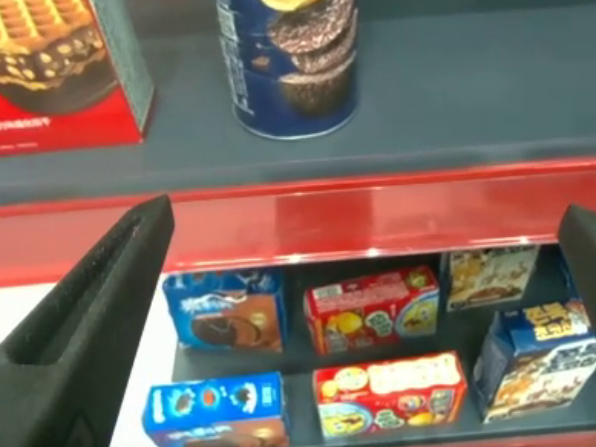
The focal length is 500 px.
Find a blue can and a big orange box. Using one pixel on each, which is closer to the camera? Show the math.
Blue can: pixel (287, 25), depth ≈ 19.9 cm
Big orange box: pixel (382, 395), depth ≈ 46.6 cm
Compare the depths: 19.9 < 46.6
Closer to the camera: blue can
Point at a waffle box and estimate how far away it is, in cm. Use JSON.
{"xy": [5, 43], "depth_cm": 20.3}
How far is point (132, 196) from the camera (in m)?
0.227
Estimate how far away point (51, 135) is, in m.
0.234
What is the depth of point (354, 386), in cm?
47.1
